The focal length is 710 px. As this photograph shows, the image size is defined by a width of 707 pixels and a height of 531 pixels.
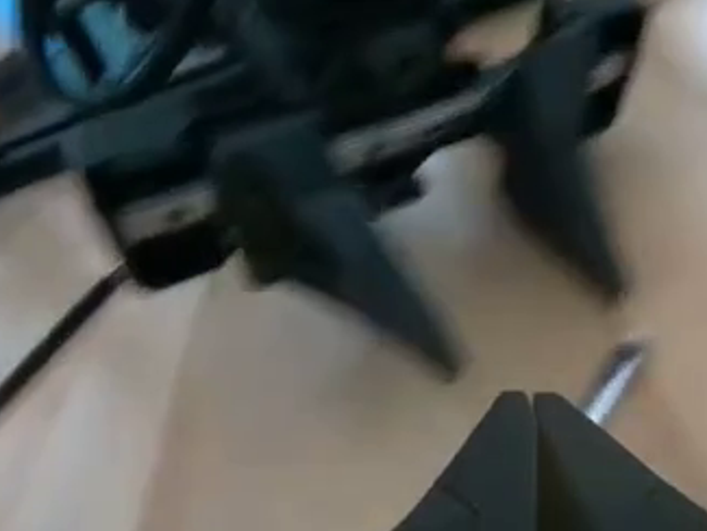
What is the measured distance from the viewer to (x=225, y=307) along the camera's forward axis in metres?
0.271

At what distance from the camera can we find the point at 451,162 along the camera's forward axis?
29.9cm

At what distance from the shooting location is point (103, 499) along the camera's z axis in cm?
20.8

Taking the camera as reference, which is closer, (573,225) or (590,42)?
(573,225)

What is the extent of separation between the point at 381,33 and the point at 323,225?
0.219 ft

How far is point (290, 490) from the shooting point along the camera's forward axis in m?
0.180

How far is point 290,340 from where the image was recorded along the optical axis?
236mm

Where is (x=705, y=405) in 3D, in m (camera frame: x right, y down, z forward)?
(0.079, 0.031, 0.148)

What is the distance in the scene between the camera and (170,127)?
19.2 centimetres

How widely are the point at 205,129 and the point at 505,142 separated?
0.299 ft

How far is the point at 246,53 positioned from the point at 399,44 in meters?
0.050

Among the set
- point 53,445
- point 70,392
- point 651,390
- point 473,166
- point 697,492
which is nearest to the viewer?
point 697,492

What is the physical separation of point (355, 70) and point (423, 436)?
0.353ft

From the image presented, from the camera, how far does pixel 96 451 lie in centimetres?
22.8

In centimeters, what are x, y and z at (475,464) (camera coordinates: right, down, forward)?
(1.4, 2.2, 7.6)

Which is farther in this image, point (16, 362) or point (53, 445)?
point (16, 362)

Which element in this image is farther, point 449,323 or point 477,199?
point 477,199

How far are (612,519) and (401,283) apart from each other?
0.117 m

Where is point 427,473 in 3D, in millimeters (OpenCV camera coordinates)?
(18, 50, 166)

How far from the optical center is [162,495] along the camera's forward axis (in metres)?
0.199

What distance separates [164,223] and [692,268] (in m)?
0.150

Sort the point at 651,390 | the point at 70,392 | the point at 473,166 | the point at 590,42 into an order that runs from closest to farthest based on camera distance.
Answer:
the point at 651,390
the point at 590,42
the point at 70,392
the point at 473,166

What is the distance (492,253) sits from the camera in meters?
0.231
